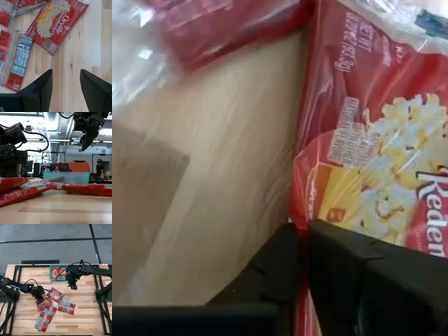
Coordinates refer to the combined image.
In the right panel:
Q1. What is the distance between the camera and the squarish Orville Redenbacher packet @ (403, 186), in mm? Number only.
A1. 117

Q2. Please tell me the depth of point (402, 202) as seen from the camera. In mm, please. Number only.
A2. 116

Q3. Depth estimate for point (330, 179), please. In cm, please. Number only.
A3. 10.9

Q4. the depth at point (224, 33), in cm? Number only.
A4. 10.4

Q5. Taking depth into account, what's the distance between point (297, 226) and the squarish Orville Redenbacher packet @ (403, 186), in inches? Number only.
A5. 1.7

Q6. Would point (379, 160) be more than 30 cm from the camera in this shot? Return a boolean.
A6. false

